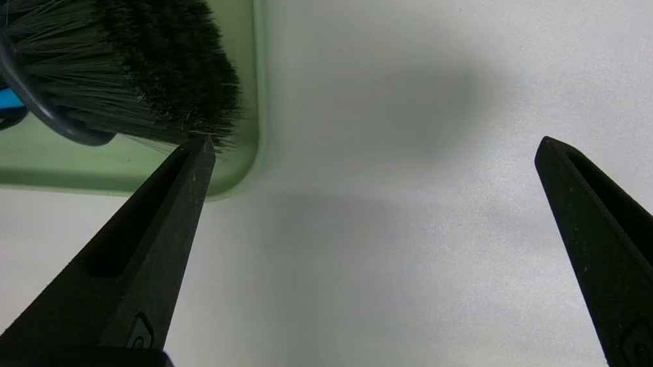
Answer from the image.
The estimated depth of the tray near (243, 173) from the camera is 21 centimeters.
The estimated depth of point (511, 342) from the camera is 20 centimeters.
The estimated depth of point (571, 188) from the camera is 10 centimeters.
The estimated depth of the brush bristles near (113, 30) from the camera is 14 centimeters.
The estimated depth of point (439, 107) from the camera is 18 centimeters.
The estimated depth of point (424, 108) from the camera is 18 centimeters.
